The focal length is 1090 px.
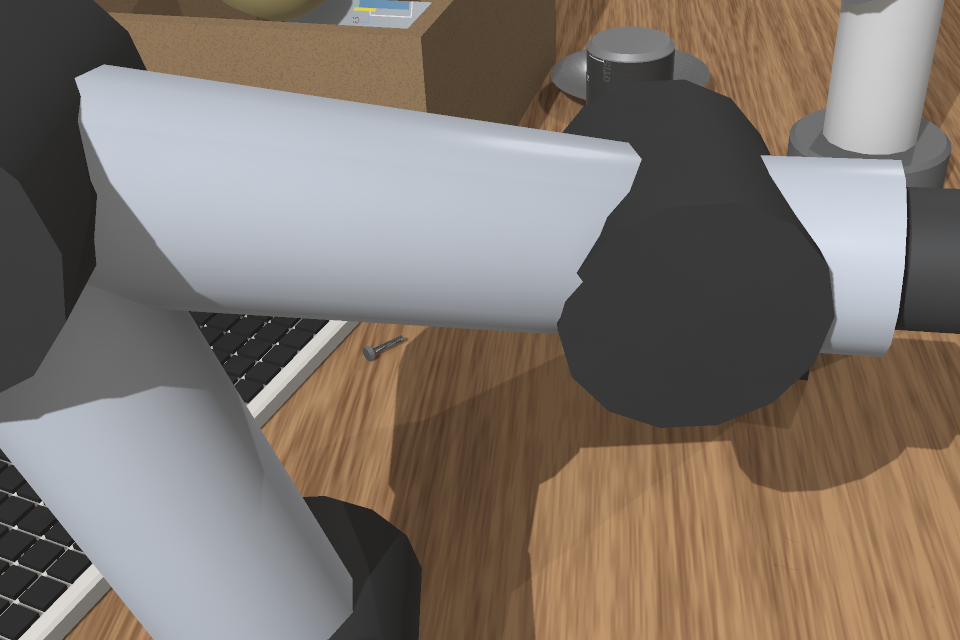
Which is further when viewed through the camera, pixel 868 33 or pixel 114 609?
pixel 868 33

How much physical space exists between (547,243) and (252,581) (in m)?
0.137

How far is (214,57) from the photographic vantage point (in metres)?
0.757

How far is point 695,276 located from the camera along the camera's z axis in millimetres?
325

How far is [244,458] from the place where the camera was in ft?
1.073

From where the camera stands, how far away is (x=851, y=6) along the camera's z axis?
0.792 metres

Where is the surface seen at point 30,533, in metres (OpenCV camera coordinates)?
(-0.235, 0.112, 0.570)

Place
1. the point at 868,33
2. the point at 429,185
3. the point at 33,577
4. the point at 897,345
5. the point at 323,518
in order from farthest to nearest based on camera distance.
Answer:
1. the point at 868,33
2. the point at 897,345
3. the point at 33,577
4. the point at 323,518
5. the point at 429,185

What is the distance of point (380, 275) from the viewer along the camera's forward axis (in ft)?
0.992

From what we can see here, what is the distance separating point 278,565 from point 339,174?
12.7 cm

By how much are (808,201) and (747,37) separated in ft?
2.849

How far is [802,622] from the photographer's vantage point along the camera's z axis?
517 millimetres

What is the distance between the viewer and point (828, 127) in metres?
0.854

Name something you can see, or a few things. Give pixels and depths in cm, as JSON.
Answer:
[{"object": "bolt", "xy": [373, 351], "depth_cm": 70.0}]

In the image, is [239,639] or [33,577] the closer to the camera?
[239,639]

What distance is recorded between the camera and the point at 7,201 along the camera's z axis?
0.772 ft

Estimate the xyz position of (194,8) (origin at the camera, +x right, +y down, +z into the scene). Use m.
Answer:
(-0.255, -0.278, 0.974)

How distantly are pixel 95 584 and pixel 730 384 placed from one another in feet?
1.149
